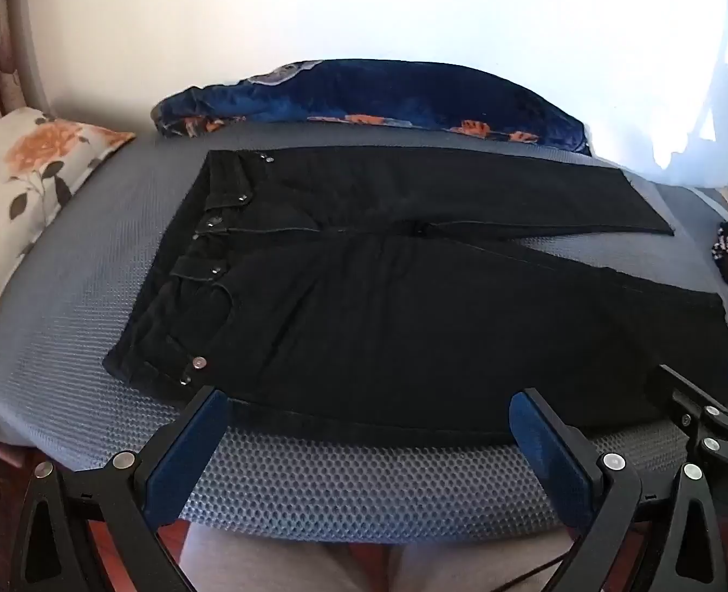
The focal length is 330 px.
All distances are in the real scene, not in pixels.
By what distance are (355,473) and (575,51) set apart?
754 mm

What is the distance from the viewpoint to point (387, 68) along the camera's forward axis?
0.45m

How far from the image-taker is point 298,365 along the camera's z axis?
23.8cm

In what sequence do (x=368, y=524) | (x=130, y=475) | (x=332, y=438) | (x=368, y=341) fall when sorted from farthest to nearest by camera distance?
(x=368, y=341), (x=332, y=438), (x=368, y=524), (x=130, y=475)

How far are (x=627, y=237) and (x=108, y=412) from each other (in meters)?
0.62

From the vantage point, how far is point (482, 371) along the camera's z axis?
0.23 meters

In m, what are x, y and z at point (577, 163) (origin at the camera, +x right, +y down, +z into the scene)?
(0.389, -0.239, 0.489)

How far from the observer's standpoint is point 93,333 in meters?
0.23

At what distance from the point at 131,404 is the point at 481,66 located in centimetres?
69.7

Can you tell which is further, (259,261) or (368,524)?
(259,261)

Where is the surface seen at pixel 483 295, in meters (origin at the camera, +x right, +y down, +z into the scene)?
(0.102, -0.001, 0.274)

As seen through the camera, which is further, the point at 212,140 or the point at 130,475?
the point at 212,140

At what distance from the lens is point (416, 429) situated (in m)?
0.21

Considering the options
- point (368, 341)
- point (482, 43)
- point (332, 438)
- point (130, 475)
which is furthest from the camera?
point (482, 43)

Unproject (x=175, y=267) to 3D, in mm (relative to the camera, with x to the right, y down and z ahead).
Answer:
(-182, -27, 289)

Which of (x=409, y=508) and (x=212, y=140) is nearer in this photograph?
(x=409, y=508)

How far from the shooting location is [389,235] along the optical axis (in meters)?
0.32

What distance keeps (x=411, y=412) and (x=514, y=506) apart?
0.326ft

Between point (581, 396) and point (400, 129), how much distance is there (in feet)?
1.55

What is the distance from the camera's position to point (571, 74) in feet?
1.51

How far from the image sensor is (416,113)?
0.48 metres

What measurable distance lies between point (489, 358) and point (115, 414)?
29.5cm

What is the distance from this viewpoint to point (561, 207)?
38.1cm
